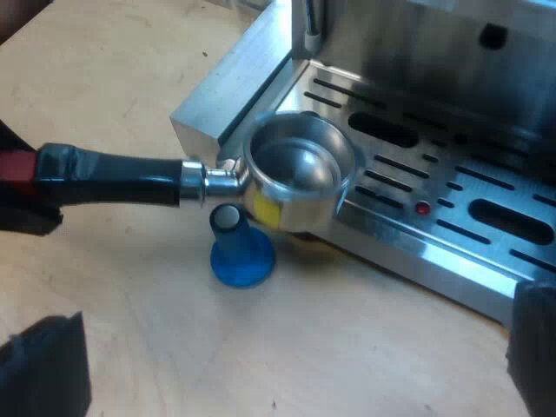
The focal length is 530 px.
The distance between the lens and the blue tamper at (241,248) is 382 millimetres.
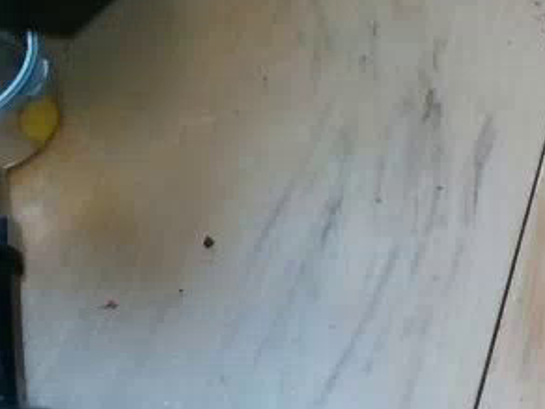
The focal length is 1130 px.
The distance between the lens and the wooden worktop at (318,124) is 404 millimetres.
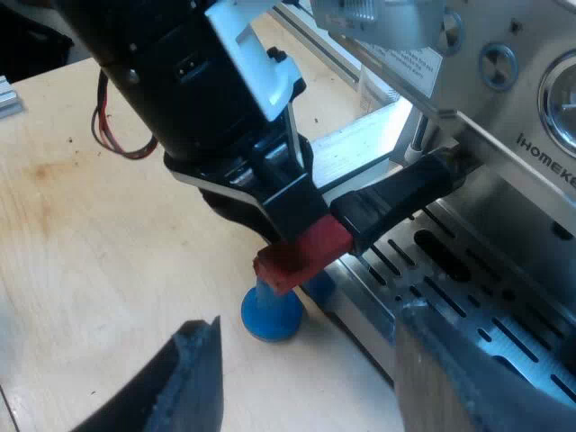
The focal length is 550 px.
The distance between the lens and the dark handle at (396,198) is 292 millimetres.
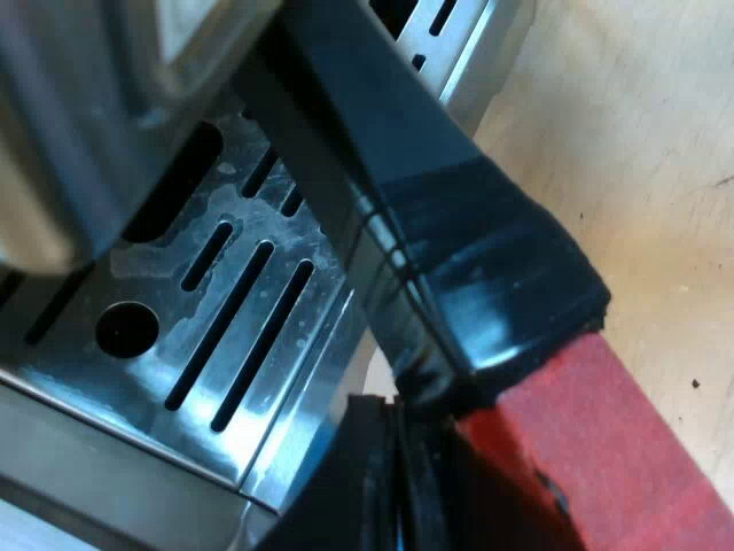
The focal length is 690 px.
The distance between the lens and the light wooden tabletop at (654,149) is 374 millimetres.
